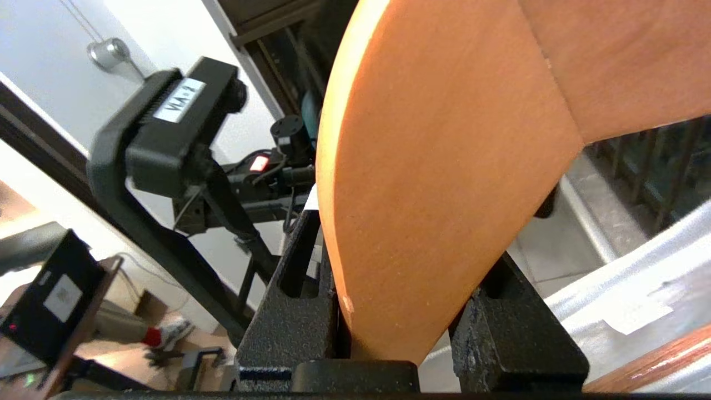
How far does the camera sit from the point at x=66, y=103, in cm?

I'd estimate 108.9 cm.

Tell me how far into the scene the point at x=273, y=208 sits, measured from the camera. Answer in cm.

67.6 cm from the camera.

Which is closest to the camera between the point at x=154, y=121 and the point at x=47, y=202?

The point at x=154, y=121 is the nearer one.

what depth is the point at x=109, y=36 at
Answer in cm.

Its depth is about 131.2 cm.

Tell me the distance between the point at x=154, y=121 and the point at x=61, y=73. Answer in cm.

Roughly 127.8 cm.

How far would I have to move to get from the point at x=109, y=36 to the point at x=273, y=208 in a straight line, in cm?

They're about 116.5 cm apart.

